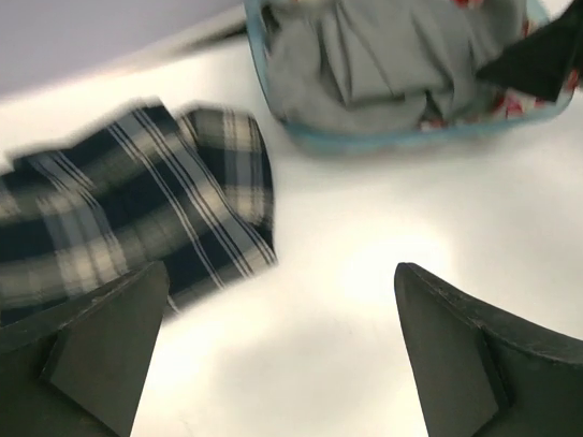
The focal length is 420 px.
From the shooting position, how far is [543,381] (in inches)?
2.37

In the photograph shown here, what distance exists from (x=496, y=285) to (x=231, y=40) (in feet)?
1.46

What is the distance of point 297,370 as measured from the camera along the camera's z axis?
43.1 centimetres

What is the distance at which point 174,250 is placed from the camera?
0.41m

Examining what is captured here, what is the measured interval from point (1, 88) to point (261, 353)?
43.5 cm

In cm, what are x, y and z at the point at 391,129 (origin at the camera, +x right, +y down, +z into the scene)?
(10.5, -9.4, 44.3)

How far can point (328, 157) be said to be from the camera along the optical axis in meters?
0.51

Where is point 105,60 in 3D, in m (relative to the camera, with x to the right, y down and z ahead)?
(-0.233, -0.198, 0.529)

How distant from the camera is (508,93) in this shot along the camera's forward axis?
0.45 meters

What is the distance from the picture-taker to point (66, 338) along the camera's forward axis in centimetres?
8.5

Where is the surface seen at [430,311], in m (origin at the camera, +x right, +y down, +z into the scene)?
(0.037, 0.025, 0.111)

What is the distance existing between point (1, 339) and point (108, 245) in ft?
1.16

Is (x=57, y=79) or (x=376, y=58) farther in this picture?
(x=57, y=79)

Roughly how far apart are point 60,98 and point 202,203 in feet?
0.81

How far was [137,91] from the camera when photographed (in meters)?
0.51

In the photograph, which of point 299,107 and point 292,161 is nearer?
point 299,107

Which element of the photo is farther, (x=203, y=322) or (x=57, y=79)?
(x=57, y=79)

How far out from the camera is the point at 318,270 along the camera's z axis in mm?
464

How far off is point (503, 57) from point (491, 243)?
0.22 meters

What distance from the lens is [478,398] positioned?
8.3 centimetres

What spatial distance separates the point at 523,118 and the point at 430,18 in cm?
14.5
